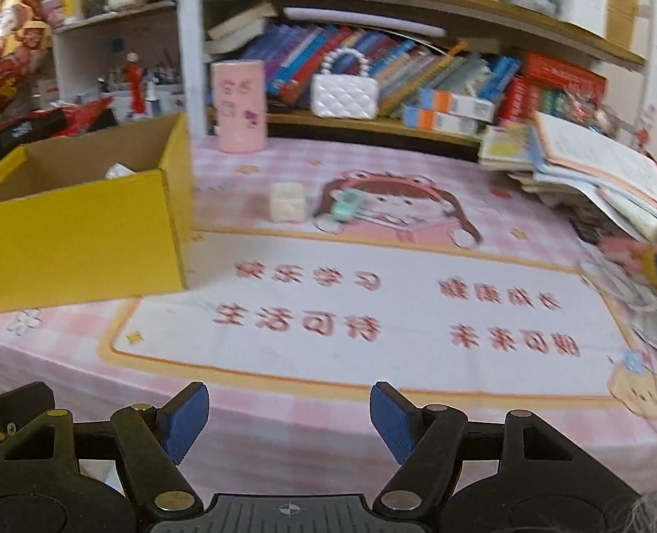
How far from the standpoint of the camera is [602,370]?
0.284m

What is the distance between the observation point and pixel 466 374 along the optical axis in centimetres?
27.7

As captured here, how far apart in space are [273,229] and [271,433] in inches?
9.72

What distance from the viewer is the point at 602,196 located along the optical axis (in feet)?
1.447

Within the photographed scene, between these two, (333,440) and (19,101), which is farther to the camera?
(19,101)

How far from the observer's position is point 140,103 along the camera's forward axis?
0.701 m

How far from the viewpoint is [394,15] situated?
26.57 inches

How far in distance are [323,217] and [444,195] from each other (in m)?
0.204

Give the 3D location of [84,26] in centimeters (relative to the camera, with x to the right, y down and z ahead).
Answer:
(-59.3, -63.7, 69.2)

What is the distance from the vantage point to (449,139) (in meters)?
0.706

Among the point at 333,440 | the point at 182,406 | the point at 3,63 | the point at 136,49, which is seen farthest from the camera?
the point at 136,49

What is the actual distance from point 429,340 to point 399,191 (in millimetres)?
295

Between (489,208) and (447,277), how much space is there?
0.694 ft

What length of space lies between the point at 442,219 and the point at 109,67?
1021mm

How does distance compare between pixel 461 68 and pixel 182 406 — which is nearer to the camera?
pixel 182 406

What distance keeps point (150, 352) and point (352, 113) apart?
0.601 m

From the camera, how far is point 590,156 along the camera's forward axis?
19.51 inches

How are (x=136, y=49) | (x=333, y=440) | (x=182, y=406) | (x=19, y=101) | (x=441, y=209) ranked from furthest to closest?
(x=136, y=49) > (x=19, y=101) > (x=441, y=209) > (x=333, y=440) > (x=182, y=406)

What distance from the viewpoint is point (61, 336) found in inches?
10.70

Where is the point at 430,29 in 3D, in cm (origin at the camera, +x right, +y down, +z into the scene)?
(21.3, -47.3, 64.2)

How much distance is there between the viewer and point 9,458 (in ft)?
0.166

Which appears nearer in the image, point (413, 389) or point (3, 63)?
point (413, 389)

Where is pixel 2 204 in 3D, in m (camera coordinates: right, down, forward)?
(-0.264, -0.059, 0.229)
